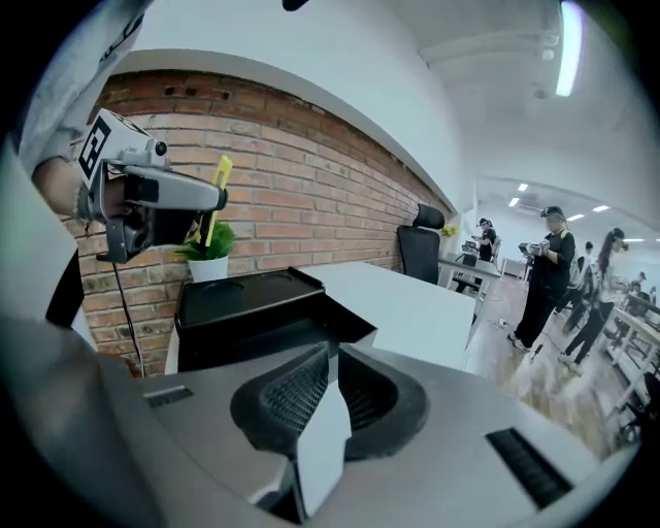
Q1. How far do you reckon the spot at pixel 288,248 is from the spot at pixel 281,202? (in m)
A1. Roughly 0.185 m in a straight line.

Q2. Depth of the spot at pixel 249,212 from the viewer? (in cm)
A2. About 49.8 cm.

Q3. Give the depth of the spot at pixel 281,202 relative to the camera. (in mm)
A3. About 562 mm.

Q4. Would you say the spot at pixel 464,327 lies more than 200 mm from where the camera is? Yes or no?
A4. Yes

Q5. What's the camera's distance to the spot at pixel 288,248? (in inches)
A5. Estimated at 25.0 in.

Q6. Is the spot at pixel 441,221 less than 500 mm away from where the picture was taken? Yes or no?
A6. No

